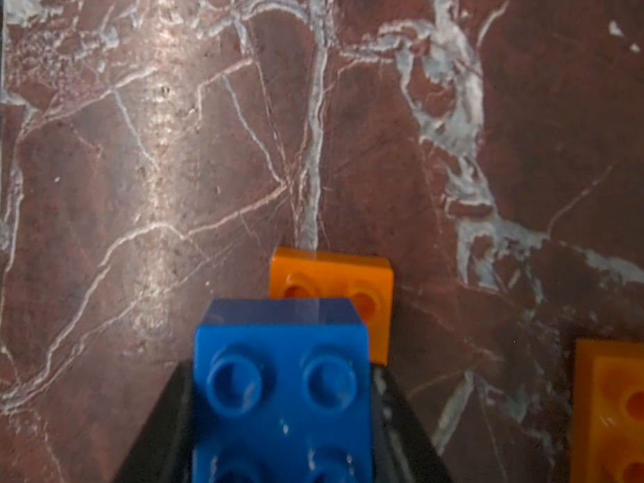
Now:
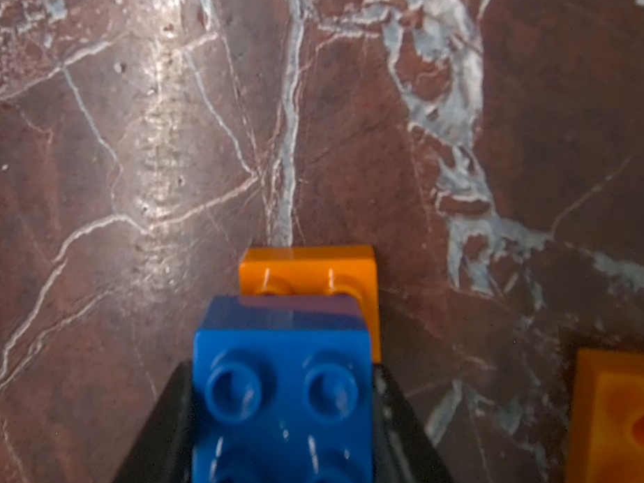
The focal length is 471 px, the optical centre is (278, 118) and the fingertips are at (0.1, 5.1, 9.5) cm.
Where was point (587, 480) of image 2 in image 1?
[589, 458]
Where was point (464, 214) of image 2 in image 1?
[470, 217]
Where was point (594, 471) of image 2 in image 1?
[595, 449]
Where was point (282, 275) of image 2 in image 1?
[307, 274]
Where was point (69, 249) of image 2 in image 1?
[113, 254]
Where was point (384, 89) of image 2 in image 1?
[397, 107]
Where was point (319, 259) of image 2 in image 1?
[339, 261]
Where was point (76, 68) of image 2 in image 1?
[126, 90]
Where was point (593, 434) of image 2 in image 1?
[593, 414]
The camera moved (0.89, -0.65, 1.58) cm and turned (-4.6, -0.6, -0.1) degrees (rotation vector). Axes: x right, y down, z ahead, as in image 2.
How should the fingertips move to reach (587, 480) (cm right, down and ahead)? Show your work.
Same point in image 1: (589, 458)
Lens distortion: small
Without the rotation = (589, 458) rotated by (4.6, 0.6, 0.1) degrees = (579, 406)
Parallax in y = 406 − 480 = -74 px
Pixels from centre = 406 − 118 = 288 px
Depth = (focal length × move down − pixels from centre × move ahead) / parallax = (471 × (-0.65) − 288 × 1.58) / (-74) = (-306.15 − 455.04) / (-74) = -761.19 / (-74) = 10.3 cm
Right of the camera ≈ 6.8 cm
Down from the camera ≈ 7.4 cm
From the fingertips = (right, down, depth) − fingertips = (6.8, 7.4, 10.3) − (0.1, 5.1, 9.5) = (6.7, 2.3, 0.8) cm
Would closing now pinch that exact spot? no
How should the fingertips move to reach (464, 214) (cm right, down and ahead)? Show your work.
Same point in image 1: (470, 217)
Lens distortion: small
Without the rotation = (470, 217) rotated by (4.6, 0.6, 0.1) degrees = (473, 179)
Parallax in y = 179 − 214 = -35 px
Pixels from centre = 179 − 118 = 61 px
Depth = (focal length × move down − pixels from centre × move ahead) / parallax = (471 × (-0.65) − 61 × 1.58) / (-35) = (-306.15 − 96.38) / (-35) = -402.53 / (-35) = 11.5 cm
Right of the camera ≈ 4.6 cm
Down from the camera ≈ 2.2 cm
From the fingertips = (right, down, depth) − fingertips = (4.6, 2.2, 11.5) − (0.1, 5.1, 9.5) = (4.5, -2.9, 2.0) cm
Would closing now pinch that exact spot? no
